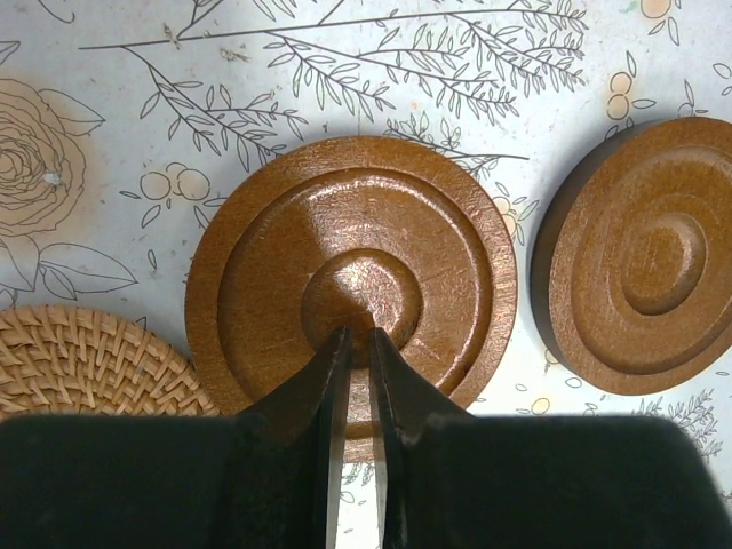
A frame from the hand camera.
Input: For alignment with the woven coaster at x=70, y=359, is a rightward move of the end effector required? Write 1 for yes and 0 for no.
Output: 0
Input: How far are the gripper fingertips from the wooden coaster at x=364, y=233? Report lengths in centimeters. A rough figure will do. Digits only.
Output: 3
